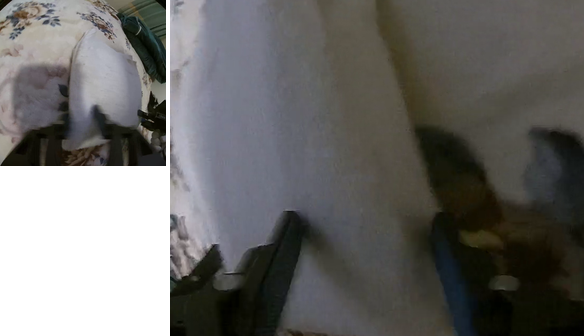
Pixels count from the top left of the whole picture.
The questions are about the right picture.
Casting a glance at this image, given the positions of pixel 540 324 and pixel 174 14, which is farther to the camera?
pixel 174 14

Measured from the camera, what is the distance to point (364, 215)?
0.408 feet

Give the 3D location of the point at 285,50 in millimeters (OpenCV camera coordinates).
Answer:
(-39, -50, 129)

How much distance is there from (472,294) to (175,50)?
52.2cm

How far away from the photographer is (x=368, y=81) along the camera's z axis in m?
0.132

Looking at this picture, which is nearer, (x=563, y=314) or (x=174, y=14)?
(x=563, y=314)

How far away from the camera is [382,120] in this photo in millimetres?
131

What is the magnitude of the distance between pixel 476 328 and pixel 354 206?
70mm

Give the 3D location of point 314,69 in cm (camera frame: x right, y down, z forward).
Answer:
(-2.5, -4.0, 12.7)

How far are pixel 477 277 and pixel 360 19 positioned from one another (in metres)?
0.115

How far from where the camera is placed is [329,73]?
126mm

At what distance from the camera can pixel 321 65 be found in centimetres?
12.7

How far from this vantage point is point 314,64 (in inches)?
5.00

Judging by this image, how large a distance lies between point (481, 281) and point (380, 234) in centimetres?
5.1

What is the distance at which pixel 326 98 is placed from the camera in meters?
0.126

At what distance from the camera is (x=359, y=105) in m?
0.128

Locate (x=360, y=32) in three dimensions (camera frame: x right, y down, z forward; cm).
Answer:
(-0.7, -5.9, 13.4)

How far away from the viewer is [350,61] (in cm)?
13.0
